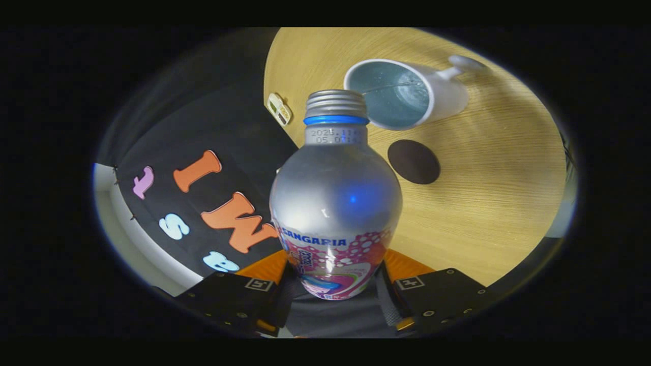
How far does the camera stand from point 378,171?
7.4 centimetres

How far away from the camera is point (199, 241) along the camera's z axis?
583mm

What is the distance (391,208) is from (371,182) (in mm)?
19

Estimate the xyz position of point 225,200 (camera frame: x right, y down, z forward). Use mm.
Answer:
(-444, 51, 618)

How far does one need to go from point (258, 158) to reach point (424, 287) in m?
0.73

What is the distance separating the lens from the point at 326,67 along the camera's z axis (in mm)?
203

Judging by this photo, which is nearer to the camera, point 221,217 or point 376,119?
point 376,119

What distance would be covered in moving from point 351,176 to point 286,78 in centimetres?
41.9

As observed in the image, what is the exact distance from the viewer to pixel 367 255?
80 mm

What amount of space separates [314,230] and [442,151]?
186mm

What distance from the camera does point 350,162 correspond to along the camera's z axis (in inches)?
2.78

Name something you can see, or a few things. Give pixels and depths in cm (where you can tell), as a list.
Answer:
- wooden table (498, 193)
- dark round coaster (413, 162): 21.6 cm
- small tag (279, 108)
- white cup (407, 94): 14.1 cm
- aluminium juice bottle (335, 203): 6.6 cm

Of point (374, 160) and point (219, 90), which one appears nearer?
point (374, 160)

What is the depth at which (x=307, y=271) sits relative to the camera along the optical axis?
9.1 centimetres

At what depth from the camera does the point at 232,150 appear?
2.012 ft

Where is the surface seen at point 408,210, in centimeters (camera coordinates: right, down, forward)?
(15.9, 4.7, 30.6)

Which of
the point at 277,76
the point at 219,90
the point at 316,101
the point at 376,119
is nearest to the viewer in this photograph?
the point at 316,101

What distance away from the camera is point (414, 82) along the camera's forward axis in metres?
0.12
